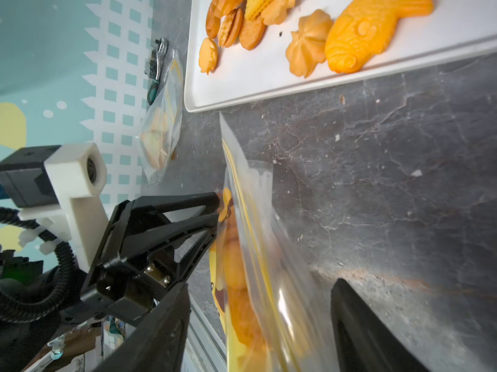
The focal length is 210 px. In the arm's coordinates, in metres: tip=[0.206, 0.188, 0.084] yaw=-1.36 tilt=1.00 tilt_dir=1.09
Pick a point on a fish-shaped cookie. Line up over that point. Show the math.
Fish-shaped cookie: at (360, 34)
Spot straight below the gripper: (344, 267)
Offset right in the picture: about 0.027 m
Offset up in the picture: about 0.134 m
Picture right, in the arm's axes = (cos(yaw), sin(yaw)) = (cos(-1.36), sin(-1.36)) = (0.209, -0.978)
Picture up, in the arm's axes = (-sin(yaw), cos(yaw)) = (0.978, 0.209)
Move = offset right * picture right + offset up * picture up = 0.027 * (0.209, -0.978) + 0.134 * (0.978, 0.209) = (0.137, 0.002) m
Target = tip + move = (0.206, 0.188) + (0.137, 0.002) = (0.343, 0.190) m
Length of the move = sqrt(0.137^2 + 0.002^2) = 0.137 m
Lined up to begin with (within 0.02 m)? 0.137 >= 0.02, so no
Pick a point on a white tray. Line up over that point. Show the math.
White tray: at (468, 27)
Spot straight below the gripper: (344, 267)
Offset right in the picture: about 0.069 m
Offset up in the picture: about 0.119 m
Picture right, in the arm's axes = (cos(yaw), sin(yaw)) = (cos(-1.36), sin(-1.36)) = (0.209, -0.978)
Picture up, in the arm's axes = (-sin(yaw), cos(yaw)) = (0.978, 0.209)
Move = offset right * picture right + offset up * picture up = 0.069 * (0.209, -0.978) + 0.119 * (0.978, 0.209) = (0.131, -0.043) m
Target = tip + move = (0.206, 0.188) + (0.131, -0.043) = (0.337, 0.145) m
Length of the move = sqrt(0.131^2 + (-0.043)^2) = 0.138 m
Lined up to begin with (within 0.02 m)? 0.138 >= 0.02, so no
